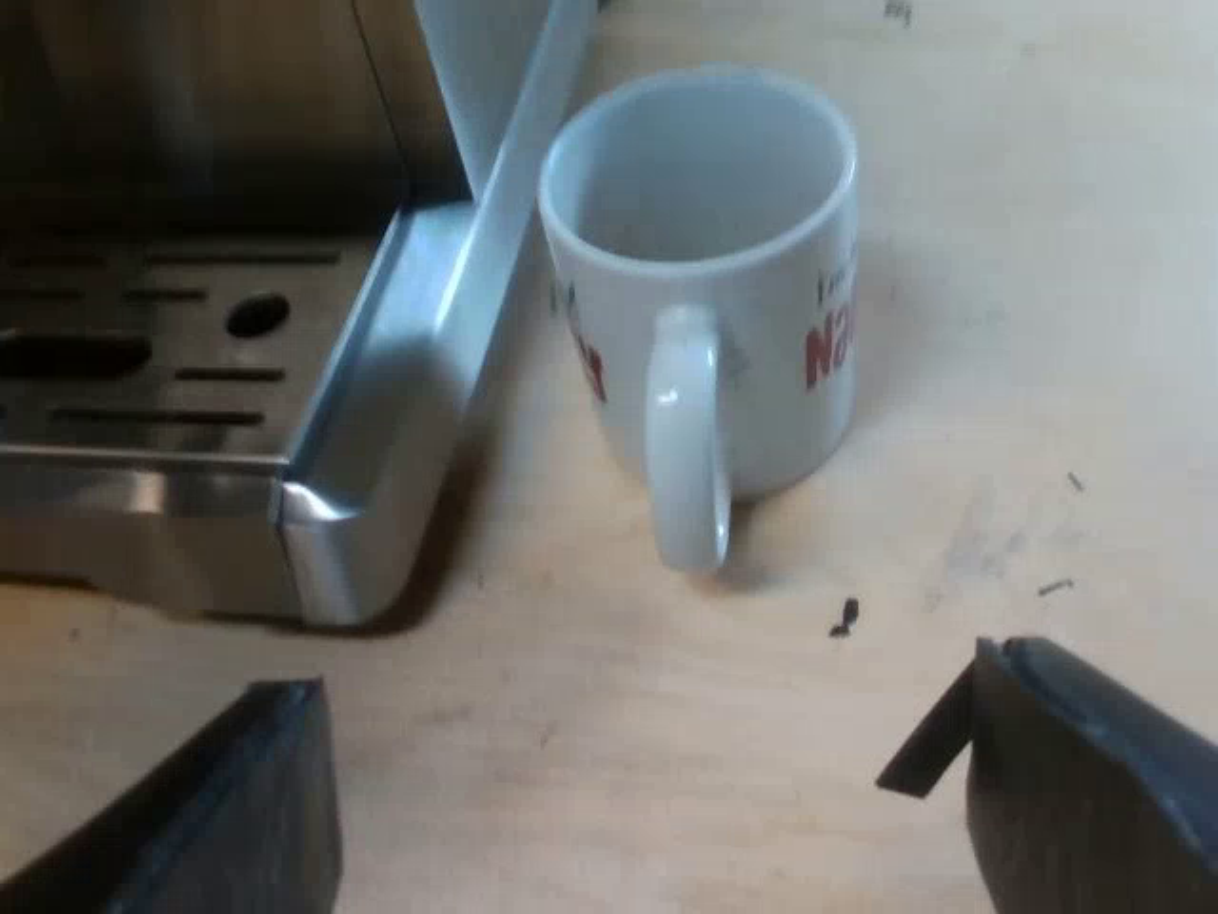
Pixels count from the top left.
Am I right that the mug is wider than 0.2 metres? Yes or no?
no
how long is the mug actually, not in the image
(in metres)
approx. 0.137 metres
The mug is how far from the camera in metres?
approx. 0.273 metres
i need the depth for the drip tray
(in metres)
approx. 0.330 metres
